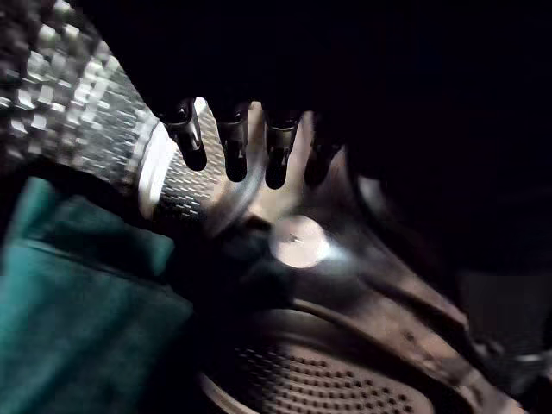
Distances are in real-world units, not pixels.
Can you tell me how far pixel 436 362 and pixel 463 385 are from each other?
0.069 feet

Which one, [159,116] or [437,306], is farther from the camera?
[437,306]

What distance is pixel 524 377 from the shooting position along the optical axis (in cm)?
13.2

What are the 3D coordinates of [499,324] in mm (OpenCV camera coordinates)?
(79, 40, 94)

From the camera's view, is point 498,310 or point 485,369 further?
point 485,369

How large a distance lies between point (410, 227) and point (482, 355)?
0.07 meters

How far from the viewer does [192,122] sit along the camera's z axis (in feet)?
0.39

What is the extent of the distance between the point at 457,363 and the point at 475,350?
4.4 centimetres

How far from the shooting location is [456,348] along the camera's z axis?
0.577 feet

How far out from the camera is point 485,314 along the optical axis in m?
0.09

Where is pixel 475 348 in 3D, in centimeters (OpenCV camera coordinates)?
(9.8, 6.8, 13.2)

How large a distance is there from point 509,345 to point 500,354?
0.02 m

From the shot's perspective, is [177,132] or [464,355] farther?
[464,355]

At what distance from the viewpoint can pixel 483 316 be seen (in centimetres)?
9.5

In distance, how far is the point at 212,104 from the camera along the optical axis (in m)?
0.09

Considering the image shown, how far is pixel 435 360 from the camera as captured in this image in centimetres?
18.4

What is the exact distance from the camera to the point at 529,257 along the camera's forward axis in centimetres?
6.8

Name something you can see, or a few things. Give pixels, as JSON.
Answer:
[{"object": "polished round hub", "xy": [297, 242]}, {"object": "teal soft cloth", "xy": [70, 311]}, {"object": "perforated steel drum", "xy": [319, 389]}]
